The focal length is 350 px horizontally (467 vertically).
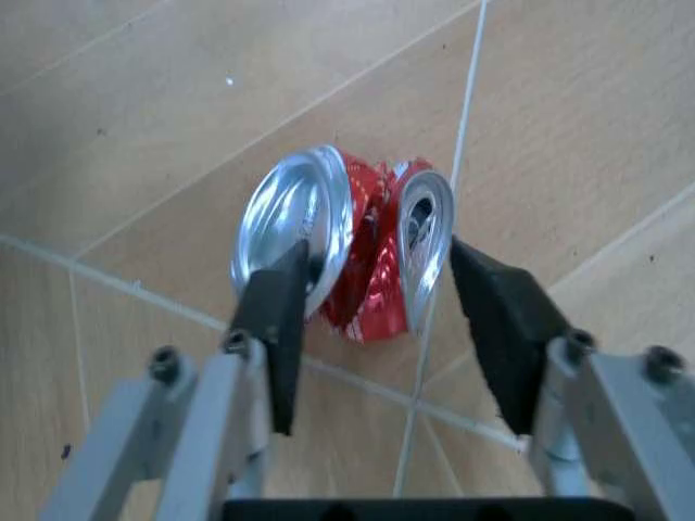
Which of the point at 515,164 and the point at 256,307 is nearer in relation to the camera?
the point at 256,307

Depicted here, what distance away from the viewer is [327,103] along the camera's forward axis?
0.232 metres

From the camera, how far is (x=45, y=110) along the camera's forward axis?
0.860 feet

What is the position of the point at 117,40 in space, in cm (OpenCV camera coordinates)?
(-18.2, -13.3, 27.8)

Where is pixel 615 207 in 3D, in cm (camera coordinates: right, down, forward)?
(14.6, -2.2, 18.6)

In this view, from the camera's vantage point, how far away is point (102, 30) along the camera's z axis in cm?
28.4

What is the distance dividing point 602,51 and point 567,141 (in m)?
0.061

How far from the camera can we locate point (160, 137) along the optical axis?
240mm

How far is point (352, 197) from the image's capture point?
14.6 centimetres

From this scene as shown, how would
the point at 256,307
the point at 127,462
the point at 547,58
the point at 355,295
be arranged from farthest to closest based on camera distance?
the point at 547,58 > the point at 355,295 > the point at 256,307 > the point at 127,462

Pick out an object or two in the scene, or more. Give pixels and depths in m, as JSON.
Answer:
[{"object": "crushed red can", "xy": [364, 255], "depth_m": 0.148}]

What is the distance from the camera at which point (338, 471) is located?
0.161 meters

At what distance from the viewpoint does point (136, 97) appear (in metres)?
0.255

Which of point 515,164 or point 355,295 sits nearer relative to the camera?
point 355,295

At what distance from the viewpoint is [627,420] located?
0.211 feet

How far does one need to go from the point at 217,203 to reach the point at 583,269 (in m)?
0.207

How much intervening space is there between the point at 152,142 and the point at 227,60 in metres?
0.070

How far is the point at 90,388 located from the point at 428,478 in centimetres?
18.0
